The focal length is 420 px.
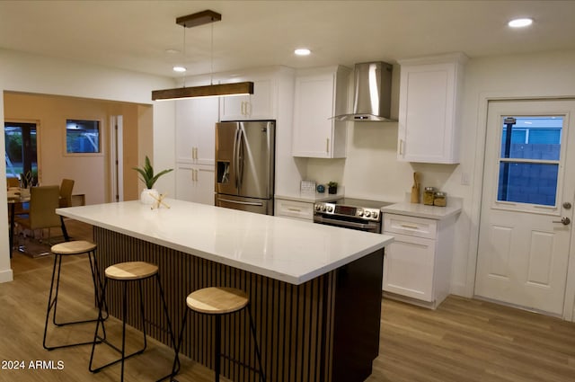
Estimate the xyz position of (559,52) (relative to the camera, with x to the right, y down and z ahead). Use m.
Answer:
(2.36, -1.20, 3.61)

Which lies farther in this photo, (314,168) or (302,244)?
(314,168)

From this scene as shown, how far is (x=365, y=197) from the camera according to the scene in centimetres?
477

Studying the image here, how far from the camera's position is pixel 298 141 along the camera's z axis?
4.83 metres

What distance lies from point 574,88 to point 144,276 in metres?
3.76

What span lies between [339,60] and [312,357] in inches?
121

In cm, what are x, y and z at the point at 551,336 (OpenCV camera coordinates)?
(214, 118, 338)

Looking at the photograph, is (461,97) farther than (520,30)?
Yes

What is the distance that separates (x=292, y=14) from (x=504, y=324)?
3.08 metres

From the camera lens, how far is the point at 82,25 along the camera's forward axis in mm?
3260

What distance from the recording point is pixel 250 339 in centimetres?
251

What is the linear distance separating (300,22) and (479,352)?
2.76 m

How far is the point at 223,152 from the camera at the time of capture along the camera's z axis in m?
5.11

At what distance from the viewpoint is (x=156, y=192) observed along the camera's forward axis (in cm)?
369

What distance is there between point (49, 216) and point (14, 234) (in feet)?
4.87

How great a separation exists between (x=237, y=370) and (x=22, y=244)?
4.78 metres

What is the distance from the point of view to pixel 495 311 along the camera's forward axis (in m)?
3.87

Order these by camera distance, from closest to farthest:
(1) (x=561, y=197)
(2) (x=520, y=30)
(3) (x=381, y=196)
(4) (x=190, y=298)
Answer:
1. (4) (x=190, y=298)
2. (2) (x=520, y=30)
3. (1) (x=561, y=197)
4. (3) (x=381, y=196)

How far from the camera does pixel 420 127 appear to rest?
404 centimetres

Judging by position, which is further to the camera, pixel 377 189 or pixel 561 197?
pixel 377 189

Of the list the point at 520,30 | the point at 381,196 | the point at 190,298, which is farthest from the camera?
the point at 381,196

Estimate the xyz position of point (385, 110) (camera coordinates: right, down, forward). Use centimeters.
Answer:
(103, -84, 434)

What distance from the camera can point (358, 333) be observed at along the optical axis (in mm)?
2502
